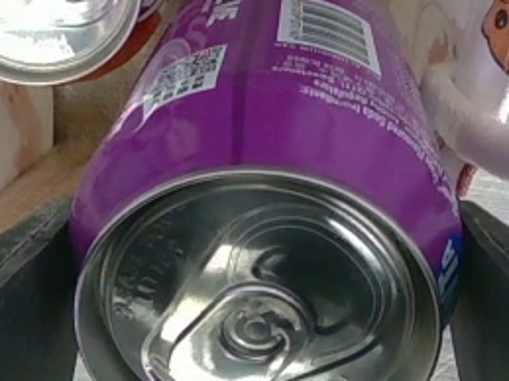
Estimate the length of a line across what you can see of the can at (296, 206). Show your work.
Actual span ~ 6.1 cm
Endpoints: (72, 219), (455, 197)
Apparent span = sqrt((455 - 72)**2 + (219 - 197)**2) = 384 px
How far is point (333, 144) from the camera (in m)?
0.114
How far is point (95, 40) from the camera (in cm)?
19.0
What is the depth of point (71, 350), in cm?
13.5
